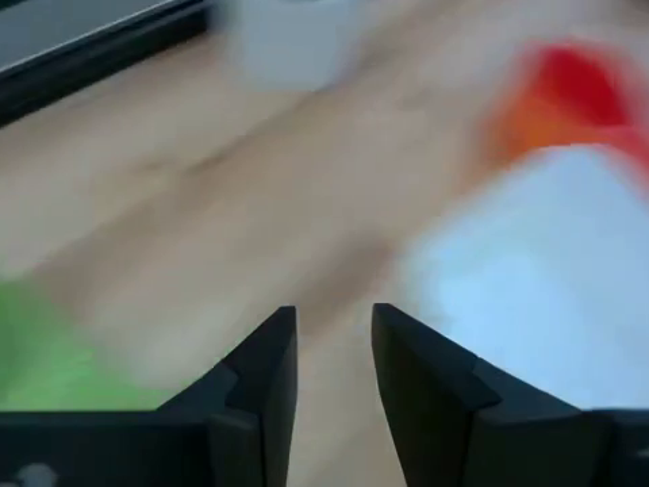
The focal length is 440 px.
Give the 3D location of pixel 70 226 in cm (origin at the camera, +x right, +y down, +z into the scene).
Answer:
(-14.3, -1.0, 23.5)

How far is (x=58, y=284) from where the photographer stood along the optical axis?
21.9cm

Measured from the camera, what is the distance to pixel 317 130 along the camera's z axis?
12.19 inches

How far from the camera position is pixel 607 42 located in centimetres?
45.0

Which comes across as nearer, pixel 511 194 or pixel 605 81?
pixel 511 194

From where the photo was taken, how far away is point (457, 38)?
39.8 centimetres

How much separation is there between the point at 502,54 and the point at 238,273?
1.045 feet

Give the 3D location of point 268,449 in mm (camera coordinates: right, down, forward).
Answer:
(-8, 30, 62)

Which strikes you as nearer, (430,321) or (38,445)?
(38,445)

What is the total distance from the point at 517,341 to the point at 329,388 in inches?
4.63

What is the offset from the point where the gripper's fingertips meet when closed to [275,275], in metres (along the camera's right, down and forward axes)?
(-0.031, -0.002, 0.140)

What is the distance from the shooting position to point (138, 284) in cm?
22.9

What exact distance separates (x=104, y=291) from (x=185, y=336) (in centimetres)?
5.0

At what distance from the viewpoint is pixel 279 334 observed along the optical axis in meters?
0.087

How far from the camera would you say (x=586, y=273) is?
0.879 feet

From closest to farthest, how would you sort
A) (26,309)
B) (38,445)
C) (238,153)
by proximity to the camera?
1. (38,445)
2. (26,309)
3. (238,153)

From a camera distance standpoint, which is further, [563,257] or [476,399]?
[563,257]

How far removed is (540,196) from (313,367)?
162 millimetres

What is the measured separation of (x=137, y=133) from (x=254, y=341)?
0.238 m

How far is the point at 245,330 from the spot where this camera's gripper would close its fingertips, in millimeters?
132

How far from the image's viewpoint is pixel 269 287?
0.246 meters

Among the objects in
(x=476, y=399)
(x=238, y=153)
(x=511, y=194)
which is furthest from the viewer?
(x=238, y=153)

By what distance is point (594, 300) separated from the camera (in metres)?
0.272

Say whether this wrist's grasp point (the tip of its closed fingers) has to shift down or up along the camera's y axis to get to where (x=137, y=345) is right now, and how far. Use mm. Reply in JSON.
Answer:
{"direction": "down", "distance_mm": 31}

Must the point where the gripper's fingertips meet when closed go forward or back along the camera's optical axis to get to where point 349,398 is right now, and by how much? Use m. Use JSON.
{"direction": "forward", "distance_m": 0.117}

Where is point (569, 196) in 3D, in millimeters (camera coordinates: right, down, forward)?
(135, -26, 252)

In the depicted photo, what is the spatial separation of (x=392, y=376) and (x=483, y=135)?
0.296 metres
